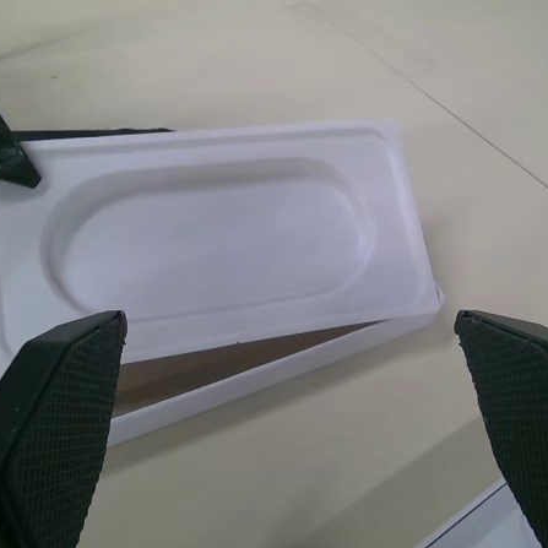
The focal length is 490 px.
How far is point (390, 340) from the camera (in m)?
0.195
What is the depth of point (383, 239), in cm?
19.3
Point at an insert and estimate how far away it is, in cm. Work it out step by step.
Pixel: (220, 245)
Edges: (192, 133), (215, 348)
Size in the image = √((215 − 192)² + (348 − 133)²) = 216 px
Physical size ≈ 7.8 cm
Distance = focal length × physical size / size in the image = 490 × 7.8 / 216 = 17.7 cm
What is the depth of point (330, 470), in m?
0.169
